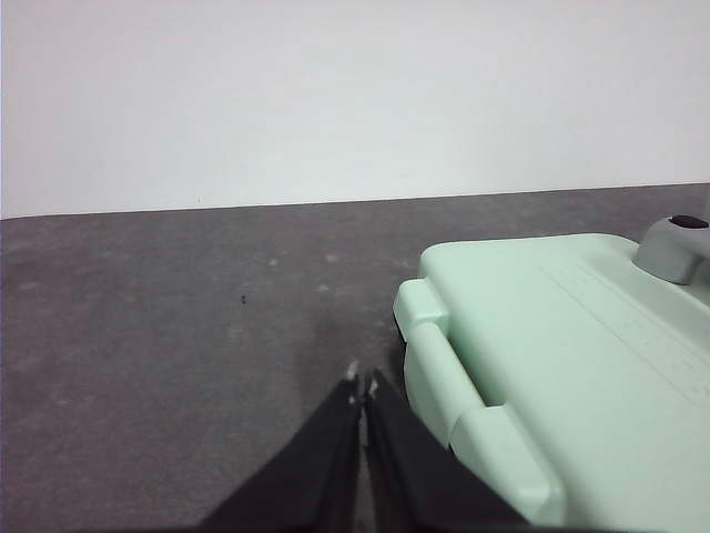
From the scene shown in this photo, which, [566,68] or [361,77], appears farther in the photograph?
[566,68]

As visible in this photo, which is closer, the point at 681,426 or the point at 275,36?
the point at 681,426

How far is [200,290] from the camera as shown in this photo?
1.584ft

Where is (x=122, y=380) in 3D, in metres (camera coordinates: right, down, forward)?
(-0.171, 0.081, 0.360)

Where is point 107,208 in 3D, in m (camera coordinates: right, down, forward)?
(-0.346, -0.079, 0.684)

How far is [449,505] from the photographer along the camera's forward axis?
6.9 cm

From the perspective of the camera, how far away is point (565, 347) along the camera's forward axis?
0.247 meters

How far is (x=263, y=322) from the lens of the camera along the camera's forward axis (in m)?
0.431

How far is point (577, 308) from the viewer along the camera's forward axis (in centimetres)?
28.0

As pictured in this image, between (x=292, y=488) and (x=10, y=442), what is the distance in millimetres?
318

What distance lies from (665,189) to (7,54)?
2.988ft

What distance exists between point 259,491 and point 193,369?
0.322 metres

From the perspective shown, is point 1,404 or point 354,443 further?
point 1,404

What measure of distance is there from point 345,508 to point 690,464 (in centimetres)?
14.8

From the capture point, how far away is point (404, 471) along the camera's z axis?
7.7 centimetres

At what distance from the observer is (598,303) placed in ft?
0.932

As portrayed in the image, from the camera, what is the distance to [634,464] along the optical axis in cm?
18.0

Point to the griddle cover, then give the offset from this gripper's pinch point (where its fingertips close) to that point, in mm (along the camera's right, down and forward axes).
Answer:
(577, 355), offset (100, 13, 116)
